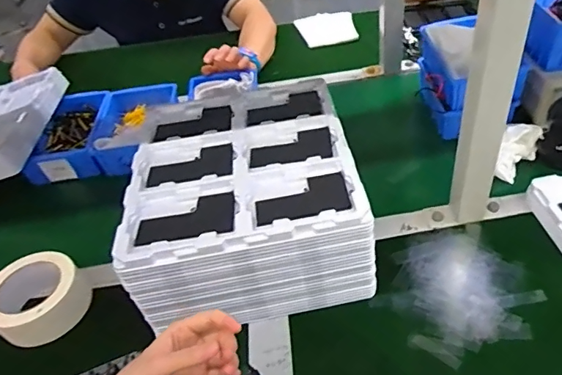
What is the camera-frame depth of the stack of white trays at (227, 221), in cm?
63.0
